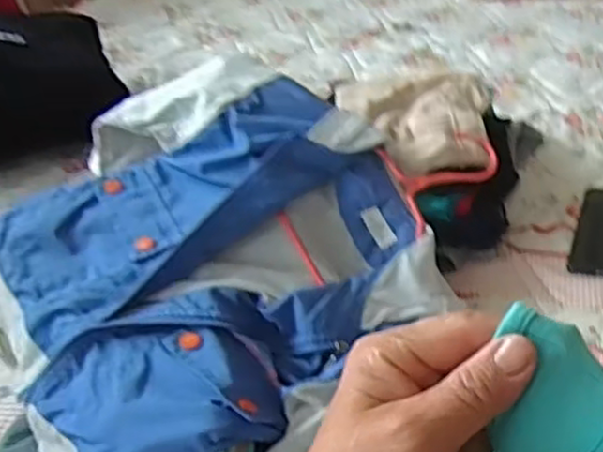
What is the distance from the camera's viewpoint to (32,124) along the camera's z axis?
3.457 feet

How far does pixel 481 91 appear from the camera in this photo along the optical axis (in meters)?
0.800

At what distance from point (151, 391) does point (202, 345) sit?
51 millimetres

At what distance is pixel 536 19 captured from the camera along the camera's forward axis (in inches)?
50.05

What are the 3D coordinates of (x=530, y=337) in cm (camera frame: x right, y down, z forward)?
(8.5, 4.1, 24.5)

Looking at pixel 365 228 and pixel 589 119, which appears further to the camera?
pixel 589 119

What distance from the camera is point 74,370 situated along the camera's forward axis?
57.0cm

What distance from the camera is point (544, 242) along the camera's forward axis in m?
0.722

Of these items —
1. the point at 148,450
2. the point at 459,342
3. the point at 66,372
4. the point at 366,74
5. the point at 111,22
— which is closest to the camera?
the point at 459,342

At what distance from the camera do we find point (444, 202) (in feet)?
2.283

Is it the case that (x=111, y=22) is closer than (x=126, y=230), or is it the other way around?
(x=126, y=230)

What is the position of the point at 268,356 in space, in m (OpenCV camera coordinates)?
(-0.024, 0.107, 0.572)

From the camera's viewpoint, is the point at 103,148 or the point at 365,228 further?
the point at 103,148

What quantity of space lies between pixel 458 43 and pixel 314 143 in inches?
25.02

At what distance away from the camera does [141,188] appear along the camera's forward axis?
2.278ft

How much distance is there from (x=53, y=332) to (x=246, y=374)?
0.548ft

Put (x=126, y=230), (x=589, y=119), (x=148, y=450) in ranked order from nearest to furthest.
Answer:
(x=148, y=450), (x=126, y=230), (x=589, y=119)

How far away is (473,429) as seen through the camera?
0.771 ft

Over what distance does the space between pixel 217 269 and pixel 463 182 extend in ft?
0.856

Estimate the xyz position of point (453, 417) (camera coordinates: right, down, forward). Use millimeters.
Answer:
(53, 68, 234)

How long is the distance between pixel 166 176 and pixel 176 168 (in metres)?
0.012

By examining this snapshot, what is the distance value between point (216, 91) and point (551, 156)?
1.410 feet

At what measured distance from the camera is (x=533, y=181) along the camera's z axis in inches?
32.46
